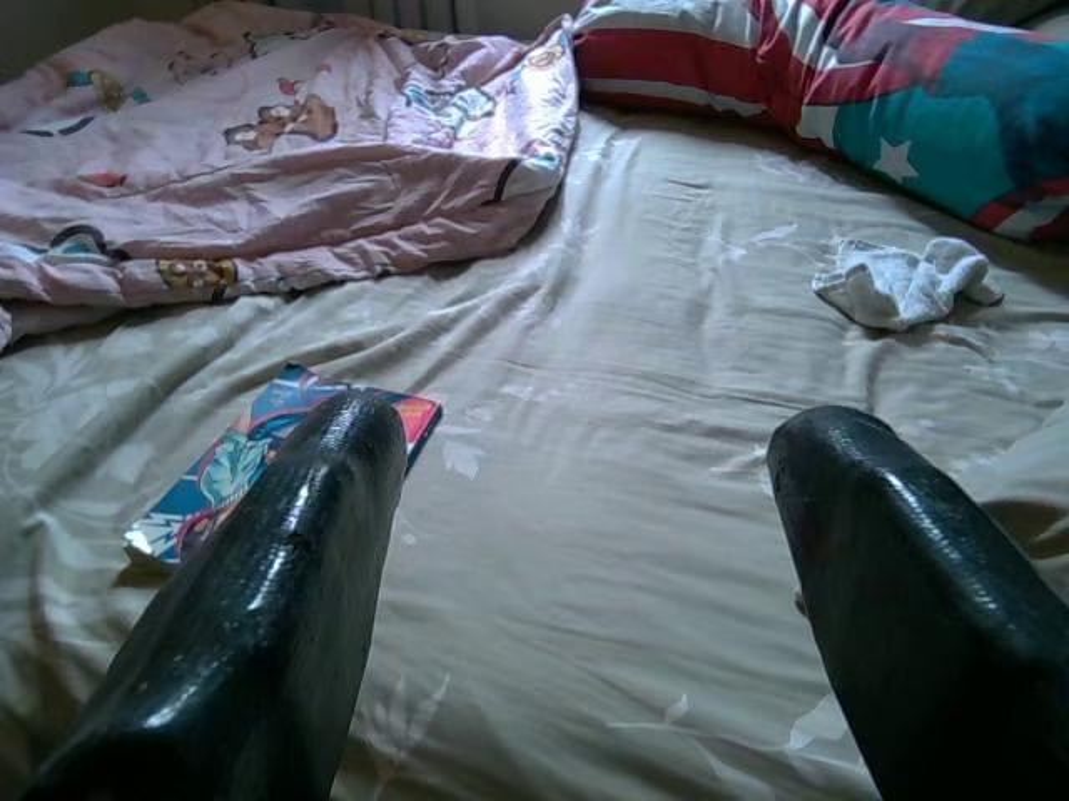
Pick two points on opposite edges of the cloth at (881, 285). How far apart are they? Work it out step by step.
Physical size ≈ 19.0 cm
Endpoints: (812, 288), (992, 282)
Size in the image = √((992 − 812)² + (288 − 282)²) = 180 px
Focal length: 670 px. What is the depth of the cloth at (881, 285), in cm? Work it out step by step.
Distance = focal length × physical size / size in the image = 670 × 19.0 / 180 = 70.7 cm
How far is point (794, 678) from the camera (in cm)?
39.2
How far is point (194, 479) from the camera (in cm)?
49.4
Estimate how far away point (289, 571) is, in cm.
6.1
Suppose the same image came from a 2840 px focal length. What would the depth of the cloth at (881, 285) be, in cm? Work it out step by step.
Distance = focal length × physical size / size in the image = 2840 × 19.0 / 180 = 299.8 cm
